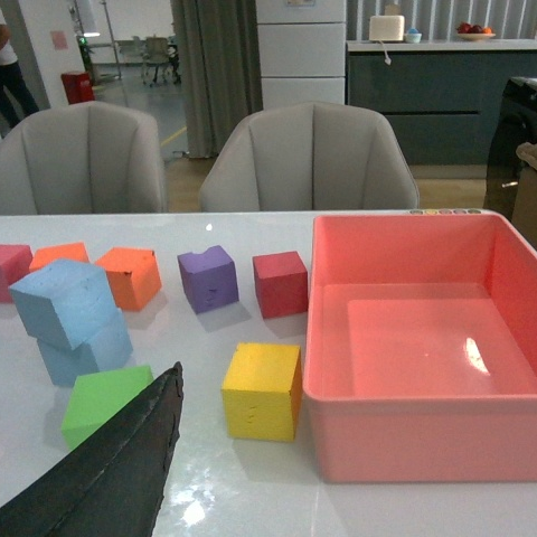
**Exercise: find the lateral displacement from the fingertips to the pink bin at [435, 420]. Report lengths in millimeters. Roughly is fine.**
Right 79 mm.

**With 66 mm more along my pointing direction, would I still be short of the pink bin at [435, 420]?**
Yes.

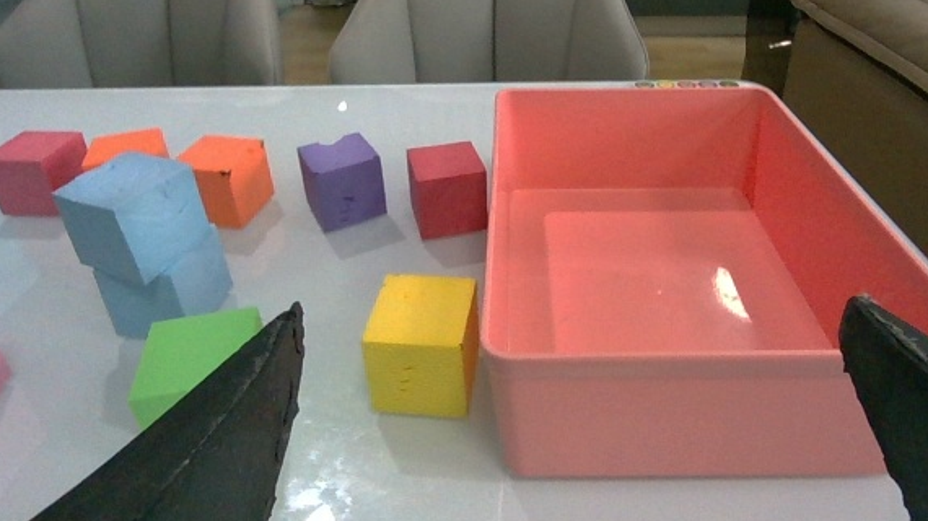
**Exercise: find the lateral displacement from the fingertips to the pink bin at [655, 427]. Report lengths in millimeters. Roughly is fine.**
Right 76 mm.

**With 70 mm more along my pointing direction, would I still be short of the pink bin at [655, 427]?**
Yes.

